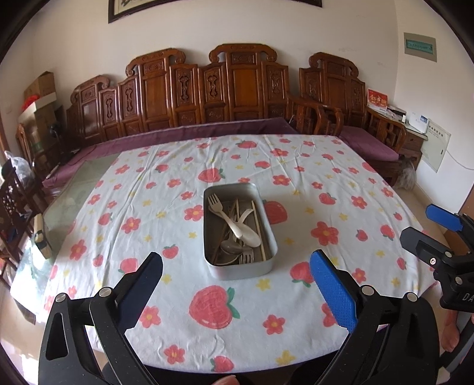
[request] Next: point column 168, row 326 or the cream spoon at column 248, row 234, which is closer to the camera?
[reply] Point column 168, row 326
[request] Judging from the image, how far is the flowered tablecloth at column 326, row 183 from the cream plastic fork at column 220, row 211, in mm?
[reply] About 334mm
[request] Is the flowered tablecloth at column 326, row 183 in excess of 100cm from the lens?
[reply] No
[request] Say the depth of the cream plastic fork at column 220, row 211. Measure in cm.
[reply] About 40.9cm
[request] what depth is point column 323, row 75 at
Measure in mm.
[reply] About 1187mm
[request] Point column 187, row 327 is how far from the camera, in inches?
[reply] About 9.0in
